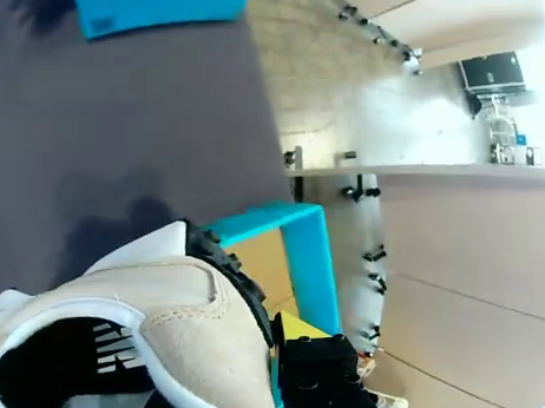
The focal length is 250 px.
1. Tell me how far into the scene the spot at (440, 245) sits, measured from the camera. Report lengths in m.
roughly 1.34 metres
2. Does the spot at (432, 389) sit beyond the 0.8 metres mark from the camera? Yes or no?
yes
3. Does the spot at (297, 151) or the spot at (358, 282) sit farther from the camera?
the spot at (358, 282)
